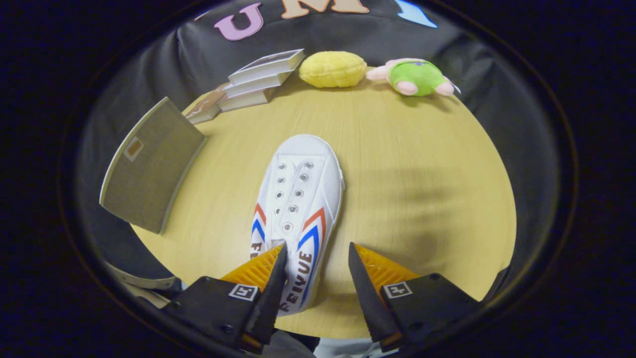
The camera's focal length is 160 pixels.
[request] Is distance camera to the spot at pixel 230,210 smaller than 30 cm?
[reply] Yes
[request] Which is the closer of the two, the spot at pixel 383,86 or the spot at pixel 307,210?
[reply] The spot at pixel 307,210
[request] What's the distance to the spot at pixel 423,197 from the camera position?
[reply] About 17.3 cm
[request] In this image, which is closer: the spot at pixel 249,234 or the spot at pixel 287,212?
[reply] The spot at pixel 287,212
